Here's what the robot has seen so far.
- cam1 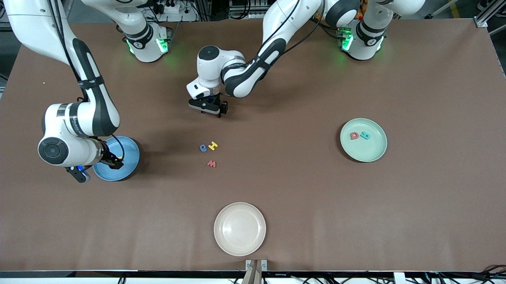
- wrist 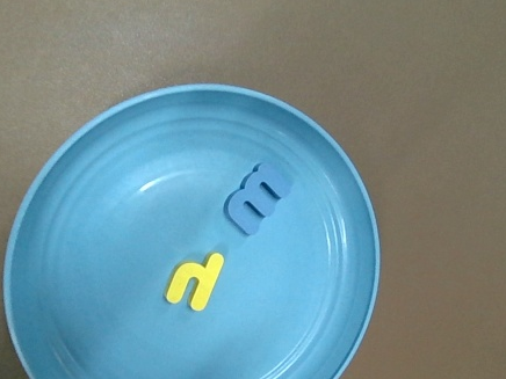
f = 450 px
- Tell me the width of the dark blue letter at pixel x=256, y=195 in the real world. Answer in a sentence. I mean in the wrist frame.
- Side to side, the width of the dark blue letter at pixel x=256, y=195 is about 2.3 centimeters.
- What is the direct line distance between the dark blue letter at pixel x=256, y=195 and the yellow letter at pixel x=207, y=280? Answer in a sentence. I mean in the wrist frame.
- The Euclidean distance from the dark blue letter at pixel x=256, y=195 to the yellow letter at pixel x=207, y=280 measures 5.4 centimeters.
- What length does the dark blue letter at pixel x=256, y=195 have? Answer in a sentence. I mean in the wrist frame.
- The maximum extent of the dark blue letter at pixel x=256, y=195 is roughly 3.7 centimeters.
